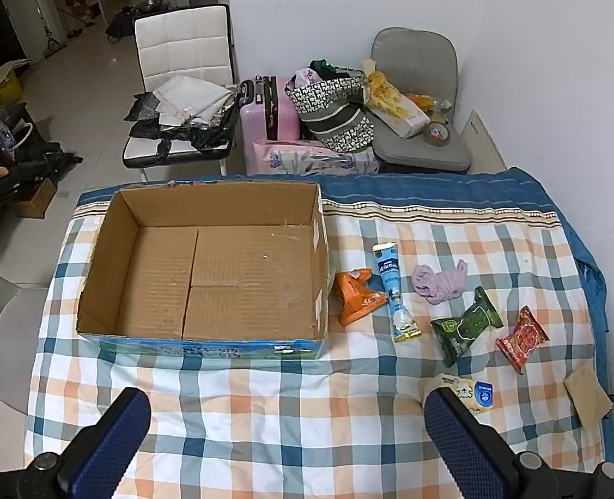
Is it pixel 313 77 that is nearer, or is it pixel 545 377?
pixel 545 377

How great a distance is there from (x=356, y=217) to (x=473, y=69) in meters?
1.052

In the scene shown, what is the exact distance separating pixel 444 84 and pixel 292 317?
1.248 m

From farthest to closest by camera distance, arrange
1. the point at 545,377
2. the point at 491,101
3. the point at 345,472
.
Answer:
1. the point at 491,101
2. the point at 545,377
3. the point at 345,472

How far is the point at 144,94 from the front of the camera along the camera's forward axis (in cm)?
117.1

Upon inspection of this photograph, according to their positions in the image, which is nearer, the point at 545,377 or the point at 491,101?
the point at 545,377

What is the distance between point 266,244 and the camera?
1.815ft

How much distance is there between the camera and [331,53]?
1.208 m

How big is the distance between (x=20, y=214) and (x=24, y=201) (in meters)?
0.144

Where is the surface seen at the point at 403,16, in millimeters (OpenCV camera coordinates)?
(387, -927, 1043)

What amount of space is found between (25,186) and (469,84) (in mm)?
2315

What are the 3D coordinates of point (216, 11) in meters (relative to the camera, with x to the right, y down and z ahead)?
(-0.320, -0.925, 1.008)

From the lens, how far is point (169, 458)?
0.355 m

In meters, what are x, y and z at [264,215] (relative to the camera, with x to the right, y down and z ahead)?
(-0.070, -0.057, 0.552)

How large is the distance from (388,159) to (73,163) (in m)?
1.796

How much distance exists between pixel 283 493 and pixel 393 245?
1.398 ft

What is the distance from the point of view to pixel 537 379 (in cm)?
46.4

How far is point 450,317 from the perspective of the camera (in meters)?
0.504

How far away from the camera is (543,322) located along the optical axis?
50.8 cm

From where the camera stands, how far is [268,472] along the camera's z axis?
36.3 cm

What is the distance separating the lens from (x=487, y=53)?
38.45 inches

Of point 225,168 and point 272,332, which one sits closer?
point 272,332

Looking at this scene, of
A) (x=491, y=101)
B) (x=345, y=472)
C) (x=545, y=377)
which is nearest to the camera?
(x=345, y=472)
